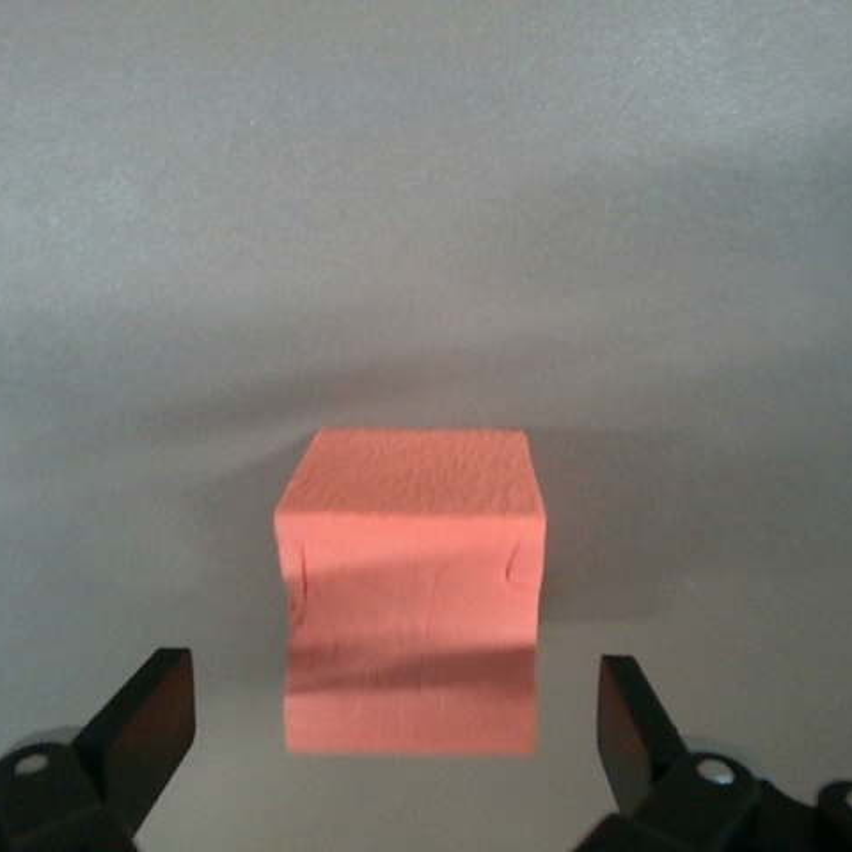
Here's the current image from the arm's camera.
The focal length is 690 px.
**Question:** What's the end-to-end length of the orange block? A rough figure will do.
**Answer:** 8 cm.

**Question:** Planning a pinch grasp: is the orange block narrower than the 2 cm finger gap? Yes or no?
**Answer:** No.

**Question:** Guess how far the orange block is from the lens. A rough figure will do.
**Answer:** 14 cm.

